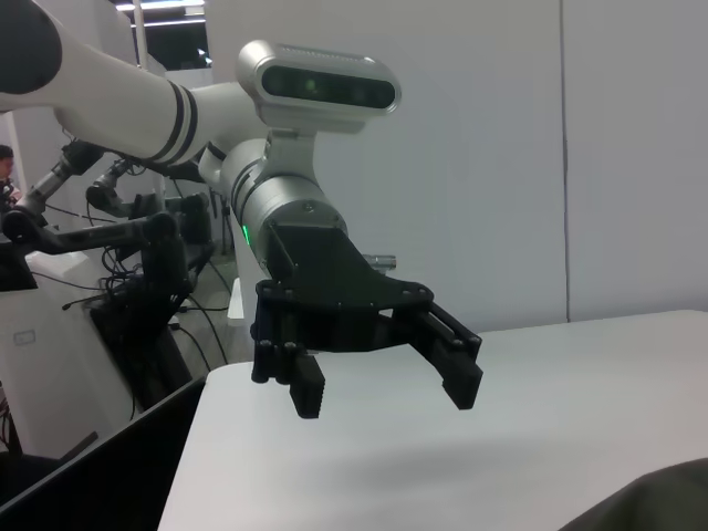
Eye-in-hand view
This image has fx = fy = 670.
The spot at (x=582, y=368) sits 66.0 cm from the camera.
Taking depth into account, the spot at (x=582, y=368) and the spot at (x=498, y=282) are 16.4 cm apart.
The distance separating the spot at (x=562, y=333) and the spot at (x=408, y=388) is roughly 22.5 cm.
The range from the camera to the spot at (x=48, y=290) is 155.9 cm.
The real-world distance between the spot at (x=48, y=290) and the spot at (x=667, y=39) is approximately 137.0 cm.
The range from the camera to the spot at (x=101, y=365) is 160.3 cm.
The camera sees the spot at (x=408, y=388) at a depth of 64.9 cm.
